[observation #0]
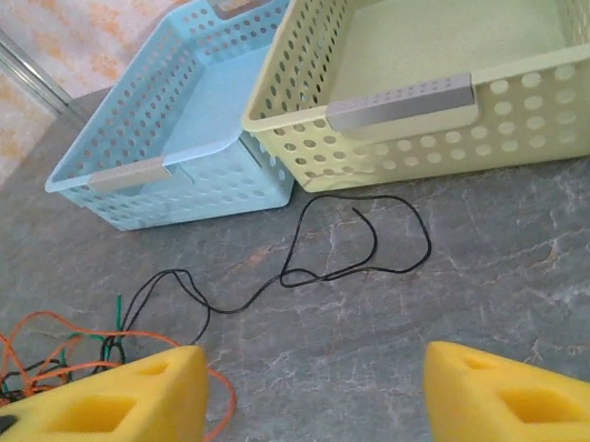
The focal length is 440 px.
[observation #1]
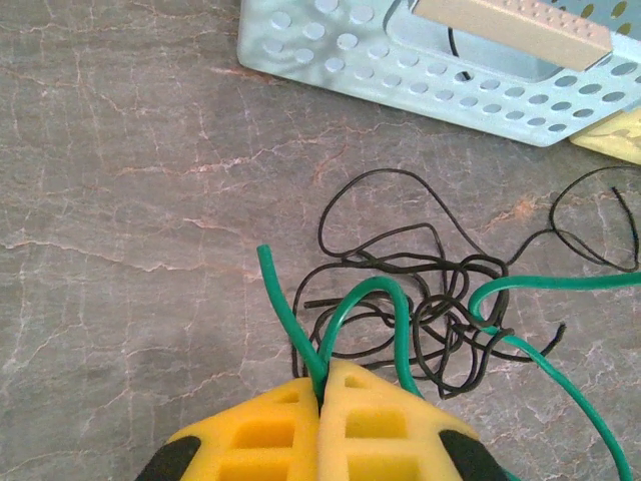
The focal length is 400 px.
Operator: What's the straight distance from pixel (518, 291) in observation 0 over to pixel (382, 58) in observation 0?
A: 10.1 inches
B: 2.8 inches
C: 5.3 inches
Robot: A
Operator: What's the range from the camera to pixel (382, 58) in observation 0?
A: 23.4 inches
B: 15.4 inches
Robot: B
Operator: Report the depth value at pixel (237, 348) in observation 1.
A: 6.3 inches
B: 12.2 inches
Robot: A
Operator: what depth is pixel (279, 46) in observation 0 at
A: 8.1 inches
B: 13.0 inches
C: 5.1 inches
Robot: B
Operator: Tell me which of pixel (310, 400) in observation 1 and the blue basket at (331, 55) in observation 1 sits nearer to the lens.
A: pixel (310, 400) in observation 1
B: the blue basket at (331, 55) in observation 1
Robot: A
